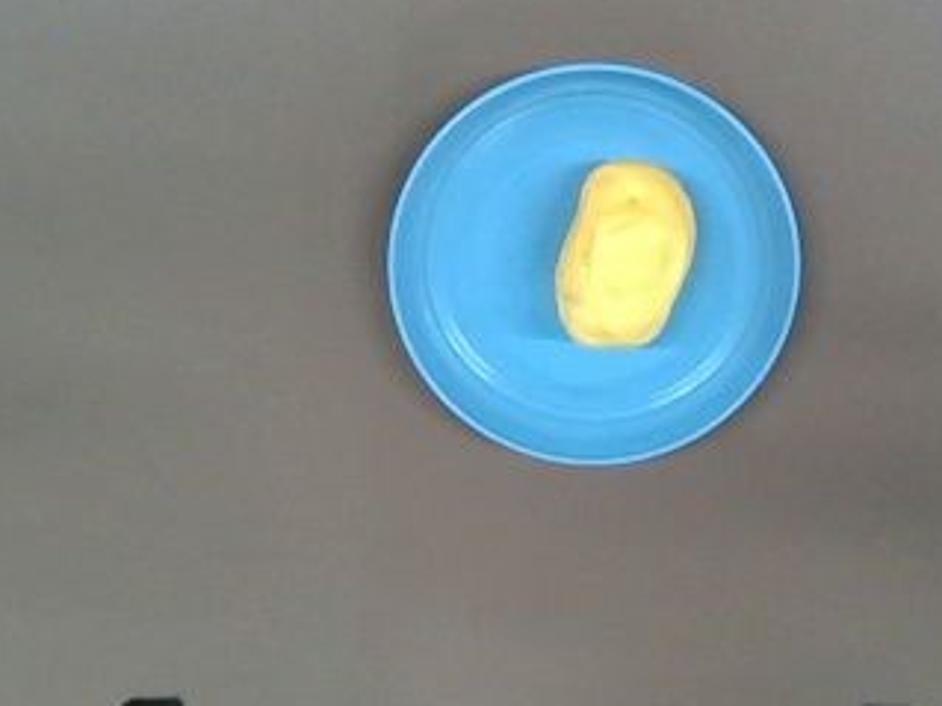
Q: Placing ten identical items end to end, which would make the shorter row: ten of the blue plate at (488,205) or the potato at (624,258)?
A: The potato
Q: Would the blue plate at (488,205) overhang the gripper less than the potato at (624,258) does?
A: No
